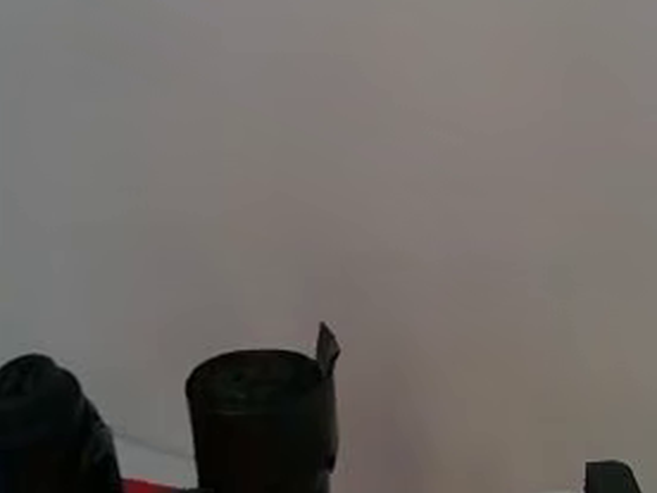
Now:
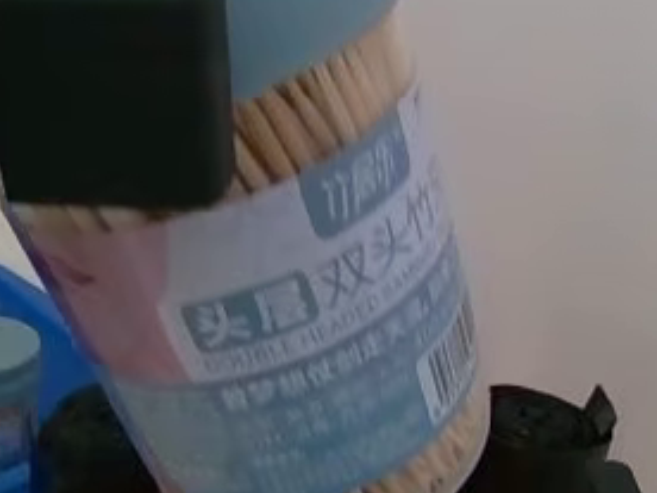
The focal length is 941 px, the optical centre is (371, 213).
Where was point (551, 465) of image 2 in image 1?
[280, 422]
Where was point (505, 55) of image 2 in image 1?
[155, 21]
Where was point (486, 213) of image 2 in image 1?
[192, 183]
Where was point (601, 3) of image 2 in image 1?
out of view
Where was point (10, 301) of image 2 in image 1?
out of view
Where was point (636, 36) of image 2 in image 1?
out of view
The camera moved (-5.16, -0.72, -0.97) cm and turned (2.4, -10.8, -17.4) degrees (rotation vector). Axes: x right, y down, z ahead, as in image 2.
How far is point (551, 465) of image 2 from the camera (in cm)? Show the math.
Same point in image 1: (280, 422)
Lens distortion: small
With the camera's turn undone = (280, 422) rotated by (-2.4, 10.8, 17.4) degrees = (391, 451)
Shift in x = 391 - 551 = -160 px
Pixels from centre = 391 - 371 = 20 px
Depth = (focal length × move right - pixels from centre × move ahead) / shift = (941 × (-5.16) - 20 × (-0.97)) / (-160) = (-4855.56 - (-19.4)) / (-160) = -4836.16 / (-160) = 30.2 cm
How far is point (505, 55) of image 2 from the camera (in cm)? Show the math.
Same point in image 1: (155, 21)
Lens distortion: small
With the camera's turn undone = (155, 21) rotated by (-2.4, 10.8, 17.4) degrees = (393, 37)
Shift in x = 393 - 505 = -112 px
Pixels from centre = 393 - 371 = 22 px
Depth = (focal length × move right - pixels from centre × move ahead) / shift = (941 × (-5.16) - 22 × (-0.97)) / (-112) = (-4855.56 - (-21.34)) / (-112) = -4834.22 / (-112) = 43.2 cm
